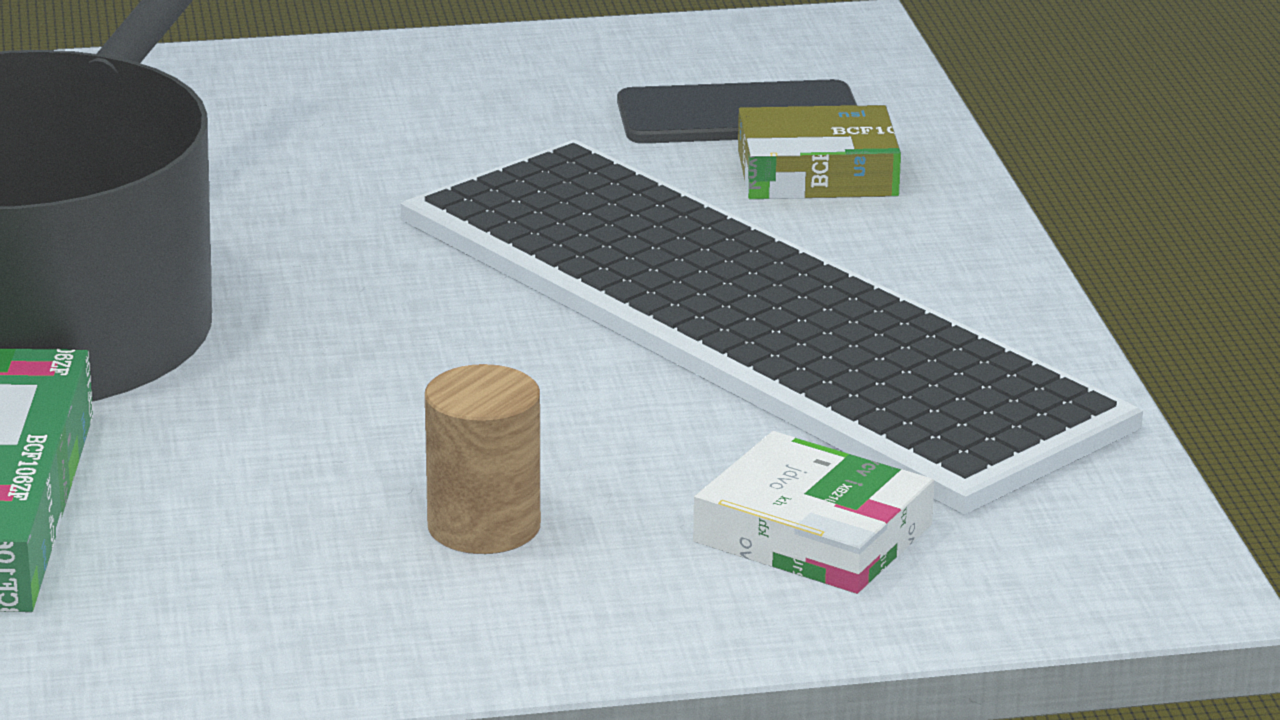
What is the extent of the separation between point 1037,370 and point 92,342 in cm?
48.0

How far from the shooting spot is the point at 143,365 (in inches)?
72.00

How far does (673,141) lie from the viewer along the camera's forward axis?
2.10m

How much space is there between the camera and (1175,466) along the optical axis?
1.77 meters

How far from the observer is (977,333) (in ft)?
6.11

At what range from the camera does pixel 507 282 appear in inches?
76.44

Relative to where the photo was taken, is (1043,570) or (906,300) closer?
(1043,570)

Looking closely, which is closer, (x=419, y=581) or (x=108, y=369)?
(x=419, y=581)

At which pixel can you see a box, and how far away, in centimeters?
(813, 511), 167.6 centimeters

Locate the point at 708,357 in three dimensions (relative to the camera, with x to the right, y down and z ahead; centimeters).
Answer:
(3.5, -0.1, 183.7)

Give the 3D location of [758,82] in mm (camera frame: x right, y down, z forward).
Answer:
(72, -168, 2164)

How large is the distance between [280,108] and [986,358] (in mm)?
523

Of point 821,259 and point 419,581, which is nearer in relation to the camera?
point 419,581

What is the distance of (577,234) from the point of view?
1958 mm

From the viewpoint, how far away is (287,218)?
79.12 inches

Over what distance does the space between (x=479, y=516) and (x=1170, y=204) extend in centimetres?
199.8

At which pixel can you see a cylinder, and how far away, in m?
(483, 458), 1.663 m

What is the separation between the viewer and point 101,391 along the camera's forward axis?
71.58 inches

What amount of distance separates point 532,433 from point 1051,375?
298 millimetres
